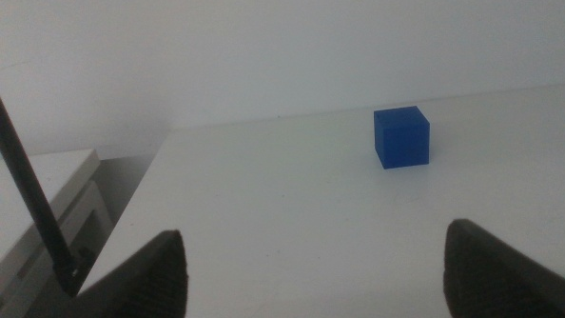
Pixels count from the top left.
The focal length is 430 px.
Query: Looking down from my wrist, is the thin dark rod at (33, 199) off to my left?
Result: yes
Query: Lateral offset, tool tip to the distant blue cube at (399, 137) (millimeters)?
Result: right 100 millimetres
Query: Compute the distance along the gripper's forward axis from the finger tips to the thin dark rod at (33, 199). (in millimeters)
Result: 301 millimetres
